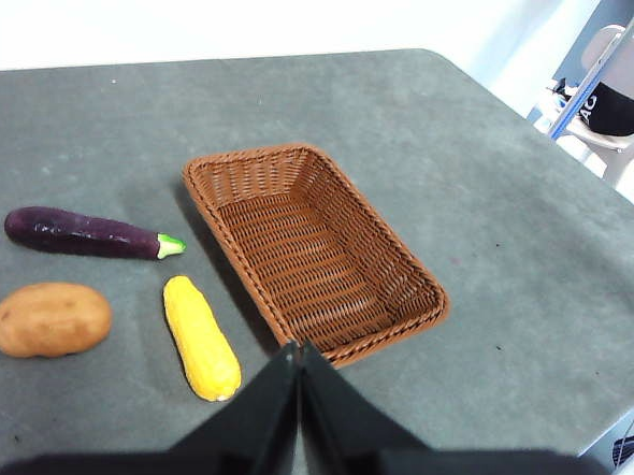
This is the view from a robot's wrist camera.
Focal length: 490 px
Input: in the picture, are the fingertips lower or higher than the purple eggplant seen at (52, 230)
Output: Lower
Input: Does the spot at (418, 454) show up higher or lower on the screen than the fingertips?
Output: Lower
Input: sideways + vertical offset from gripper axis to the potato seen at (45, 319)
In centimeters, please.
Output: left by 20.1, then down by 11.1
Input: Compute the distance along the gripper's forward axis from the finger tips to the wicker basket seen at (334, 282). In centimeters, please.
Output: 39.4
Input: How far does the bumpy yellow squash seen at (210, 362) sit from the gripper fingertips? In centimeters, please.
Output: 29.8
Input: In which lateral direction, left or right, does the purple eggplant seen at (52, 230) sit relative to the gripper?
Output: left
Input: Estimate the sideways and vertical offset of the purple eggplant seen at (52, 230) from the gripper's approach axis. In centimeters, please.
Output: left by 23.9, then down by 6.9
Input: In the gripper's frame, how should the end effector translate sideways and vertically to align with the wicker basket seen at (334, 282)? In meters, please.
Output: right by 0.041, then down by 0.147
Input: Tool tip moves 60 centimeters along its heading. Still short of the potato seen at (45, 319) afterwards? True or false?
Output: False
